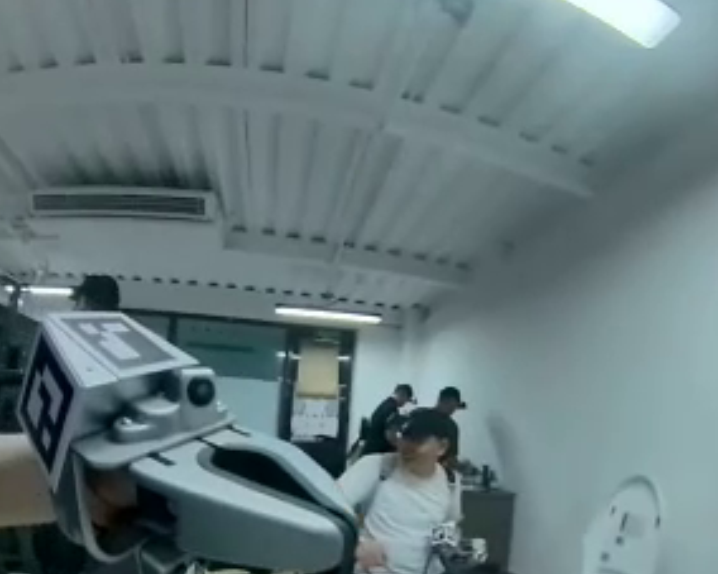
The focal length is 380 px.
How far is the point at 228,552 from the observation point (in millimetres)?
140

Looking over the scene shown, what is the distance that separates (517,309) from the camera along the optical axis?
3036mm

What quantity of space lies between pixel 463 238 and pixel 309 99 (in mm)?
2046

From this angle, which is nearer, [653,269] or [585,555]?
[585,555]

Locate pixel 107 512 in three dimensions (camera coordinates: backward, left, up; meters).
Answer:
(-0.162, 0.139, -0.109)

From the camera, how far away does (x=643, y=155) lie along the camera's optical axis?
6.564 feet

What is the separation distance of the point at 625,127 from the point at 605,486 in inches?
84.53

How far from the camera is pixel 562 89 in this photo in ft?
6.29

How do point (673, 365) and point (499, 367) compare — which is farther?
point (499, 367)

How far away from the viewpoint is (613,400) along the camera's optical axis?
1819mm

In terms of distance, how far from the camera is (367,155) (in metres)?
2.73

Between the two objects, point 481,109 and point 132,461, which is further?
point 481,109

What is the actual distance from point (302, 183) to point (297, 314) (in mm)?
1865

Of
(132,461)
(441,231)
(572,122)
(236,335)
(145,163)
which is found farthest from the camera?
(236,335)

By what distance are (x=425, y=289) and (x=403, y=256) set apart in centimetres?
90.6

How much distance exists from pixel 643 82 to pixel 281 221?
2911 mm

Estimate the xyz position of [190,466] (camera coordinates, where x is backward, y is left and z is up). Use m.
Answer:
(-0.167, 0.086, -0.083)

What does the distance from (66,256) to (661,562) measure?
581.0cm

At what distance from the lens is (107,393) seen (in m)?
0.17

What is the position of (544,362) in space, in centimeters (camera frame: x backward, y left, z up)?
(-252.0, -134.5, -49.8)

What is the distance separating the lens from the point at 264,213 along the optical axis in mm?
3489

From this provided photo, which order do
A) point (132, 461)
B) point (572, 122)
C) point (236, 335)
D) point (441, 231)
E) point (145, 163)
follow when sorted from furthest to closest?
point (236, 335) > point (441, 231) > point (145, 163) > point (572, 122) > point (132, 461)

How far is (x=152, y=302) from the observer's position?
4.82 metres
